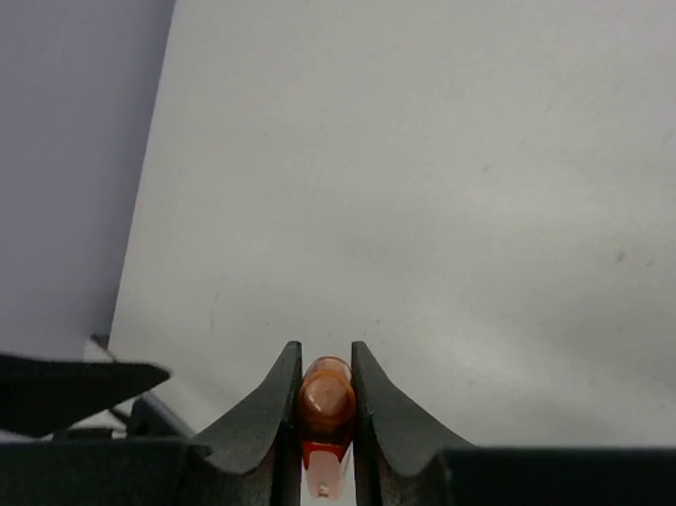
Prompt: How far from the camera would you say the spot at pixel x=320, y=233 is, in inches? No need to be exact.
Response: Depth: 17 in.

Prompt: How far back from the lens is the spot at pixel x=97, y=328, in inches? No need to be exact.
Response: It's roughly 30 in from the lens.

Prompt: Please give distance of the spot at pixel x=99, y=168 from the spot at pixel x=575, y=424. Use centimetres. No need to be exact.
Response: My estimate is 69 cm.

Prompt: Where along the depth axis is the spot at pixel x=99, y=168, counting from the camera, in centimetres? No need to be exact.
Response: Roughly 73 cm.

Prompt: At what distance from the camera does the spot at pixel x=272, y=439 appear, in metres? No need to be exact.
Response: Depth: 0.08 m.

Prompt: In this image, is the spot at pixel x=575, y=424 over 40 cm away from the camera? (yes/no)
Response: no

